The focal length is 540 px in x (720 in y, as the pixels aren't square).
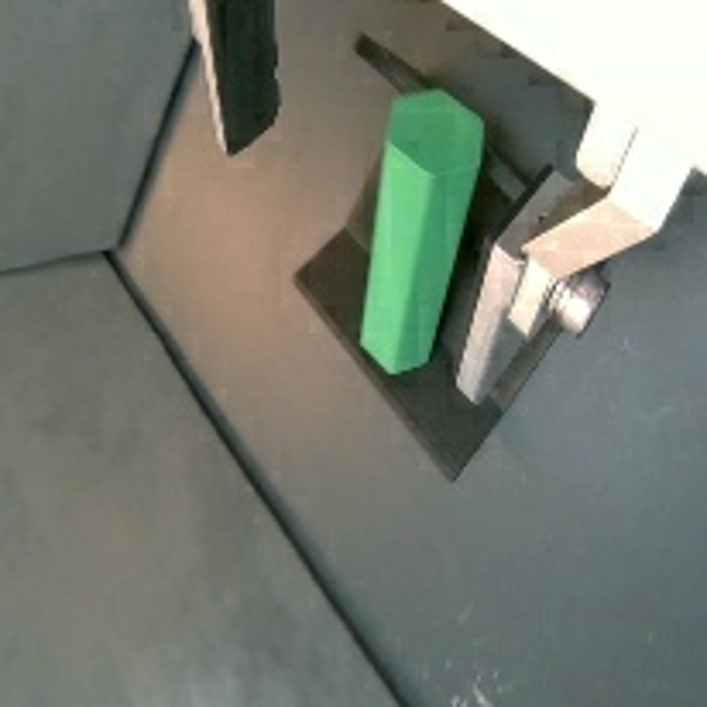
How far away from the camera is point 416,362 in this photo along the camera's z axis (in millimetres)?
277

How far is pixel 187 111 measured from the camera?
370mm

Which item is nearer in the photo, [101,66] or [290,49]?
[290,49]

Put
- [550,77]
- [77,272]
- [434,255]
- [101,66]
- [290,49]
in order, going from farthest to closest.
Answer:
1. [77,272]
2. [101,66]
3. [290,49]
4. [550,77]
5. [434,255]

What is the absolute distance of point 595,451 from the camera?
270 millimetres

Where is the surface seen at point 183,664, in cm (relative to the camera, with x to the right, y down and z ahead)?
(-10.6, 14.5, 33.0)

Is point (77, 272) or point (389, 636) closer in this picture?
point (389, 636)

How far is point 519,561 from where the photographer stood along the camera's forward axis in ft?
0.965

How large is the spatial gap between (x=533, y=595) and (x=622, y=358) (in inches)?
4.16

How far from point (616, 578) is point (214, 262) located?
282 mm

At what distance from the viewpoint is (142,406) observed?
383mm

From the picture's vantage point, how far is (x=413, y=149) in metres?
0.202

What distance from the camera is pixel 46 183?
0.383 meters

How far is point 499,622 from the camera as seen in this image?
30.4 centimetres

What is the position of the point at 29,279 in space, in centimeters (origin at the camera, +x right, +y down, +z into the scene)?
(-26.0, -4.4, 41.3)

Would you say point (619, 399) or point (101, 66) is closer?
point (619, 399)

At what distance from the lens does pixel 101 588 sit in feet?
1.120

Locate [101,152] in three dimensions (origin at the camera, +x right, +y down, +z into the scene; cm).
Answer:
(-18.4, -11.0, 37.7)

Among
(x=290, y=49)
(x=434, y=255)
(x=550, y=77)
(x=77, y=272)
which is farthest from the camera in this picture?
(x=77, y=272)

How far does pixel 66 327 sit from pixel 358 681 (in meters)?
0.287

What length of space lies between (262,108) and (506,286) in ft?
0.303

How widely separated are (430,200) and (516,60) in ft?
0.342

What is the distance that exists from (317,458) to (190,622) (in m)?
0.112
